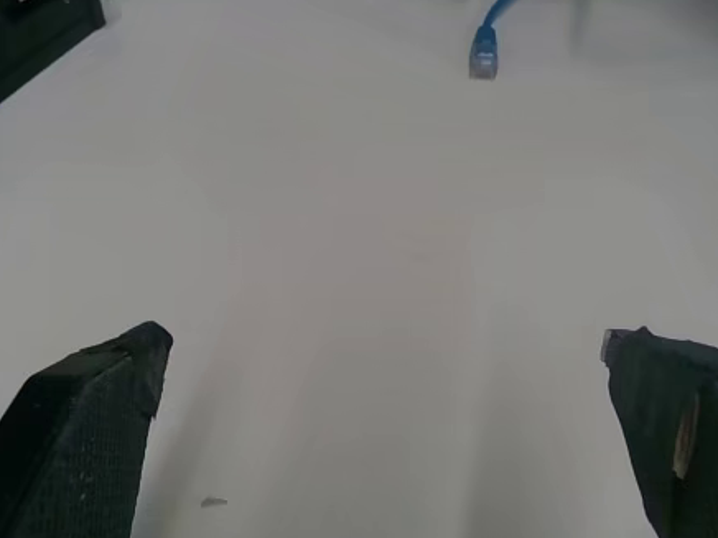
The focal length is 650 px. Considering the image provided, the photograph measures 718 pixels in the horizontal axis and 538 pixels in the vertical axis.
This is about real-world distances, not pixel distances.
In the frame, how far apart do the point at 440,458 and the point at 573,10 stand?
0.29 m

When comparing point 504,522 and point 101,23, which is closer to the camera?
point 504,522

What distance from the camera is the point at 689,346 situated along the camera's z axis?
0.09m

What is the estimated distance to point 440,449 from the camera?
0.16 m

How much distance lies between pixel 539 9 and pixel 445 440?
27.6cm

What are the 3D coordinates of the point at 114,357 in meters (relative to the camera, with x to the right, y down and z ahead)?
(-0.032, 0.012, 0.084)

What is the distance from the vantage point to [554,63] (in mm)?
315

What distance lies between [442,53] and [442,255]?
0.14 meters

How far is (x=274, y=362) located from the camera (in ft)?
0.60

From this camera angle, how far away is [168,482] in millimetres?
154

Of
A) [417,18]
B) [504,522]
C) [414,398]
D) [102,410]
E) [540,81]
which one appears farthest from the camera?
[417,18]

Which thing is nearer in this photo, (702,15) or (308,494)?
(308,494)

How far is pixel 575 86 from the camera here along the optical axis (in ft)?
0.99

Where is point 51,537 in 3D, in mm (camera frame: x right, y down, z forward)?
(-30, 27, 62)

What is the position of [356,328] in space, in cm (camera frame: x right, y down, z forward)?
(-0.1, 1.8, 19.3)

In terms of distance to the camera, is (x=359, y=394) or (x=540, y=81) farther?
(x=540, y=81)

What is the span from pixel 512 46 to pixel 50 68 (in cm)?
22.3

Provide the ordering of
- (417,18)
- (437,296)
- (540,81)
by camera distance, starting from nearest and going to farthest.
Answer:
1. (437,296)
2. (540,81)
3. (417,18)

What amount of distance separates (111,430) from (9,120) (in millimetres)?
240

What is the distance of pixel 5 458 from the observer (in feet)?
0.21

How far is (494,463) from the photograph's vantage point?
0.16m

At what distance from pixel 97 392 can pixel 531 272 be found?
0.532ft

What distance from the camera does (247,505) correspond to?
0.15 meters
